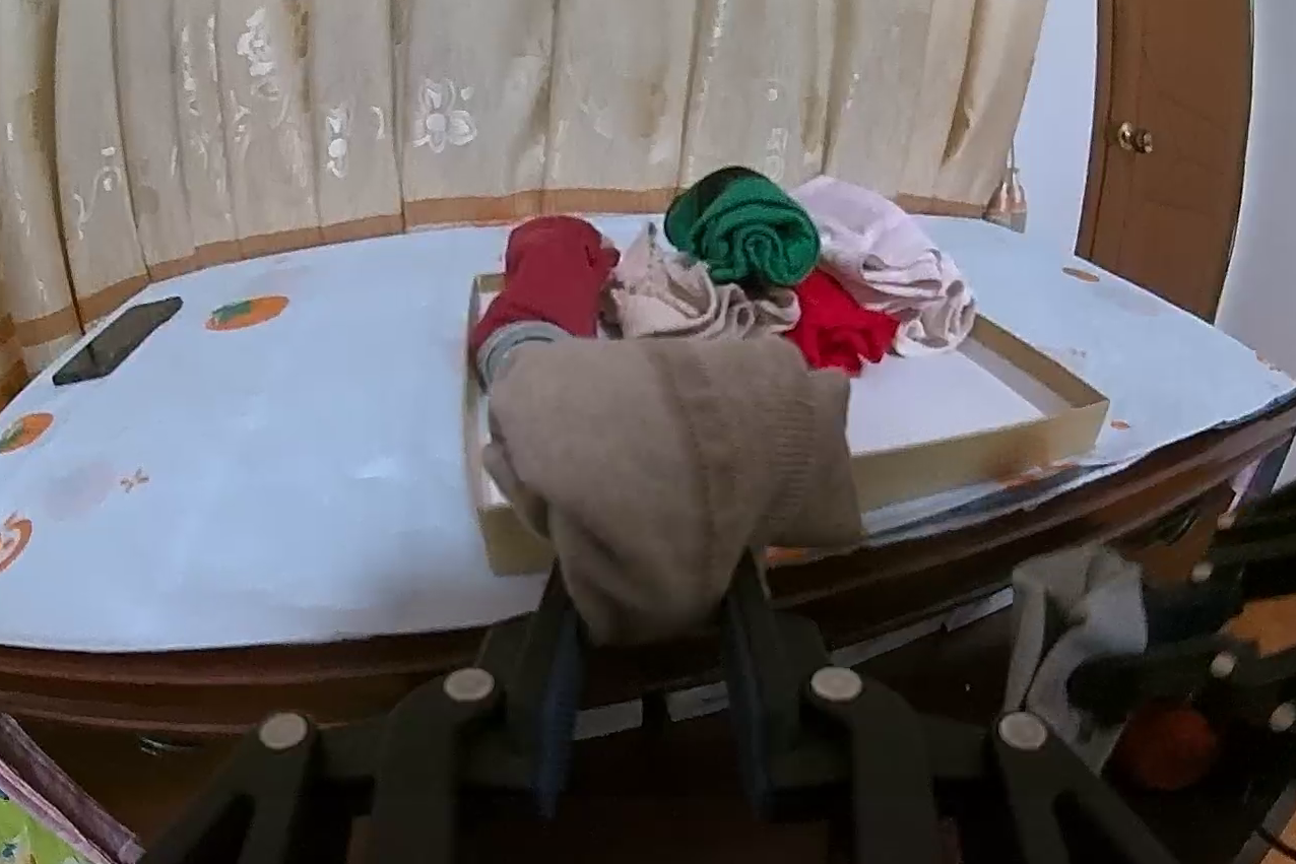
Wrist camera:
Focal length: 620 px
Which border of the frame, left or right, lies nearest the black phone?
left
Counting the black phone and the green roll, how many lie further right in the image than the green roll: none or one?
none
